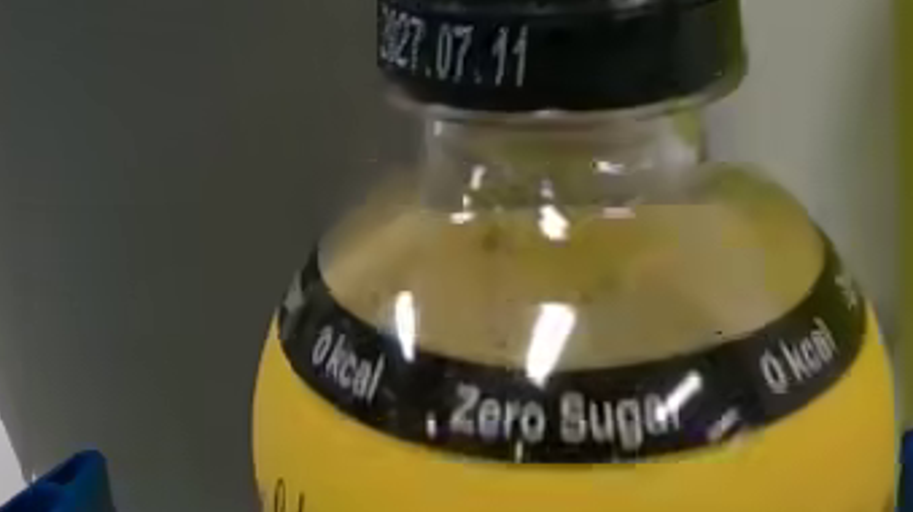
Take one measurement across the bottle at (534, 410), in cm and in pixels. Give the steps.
True span ≈ 5.7 cm
Endpoints: (254, 410), (892, 410)
Span in the image = 892 − 254 = 638 px
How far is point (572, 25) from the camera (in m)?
0.080
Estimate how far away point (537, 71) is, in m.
0.082
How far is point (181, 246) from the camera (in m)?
0.206
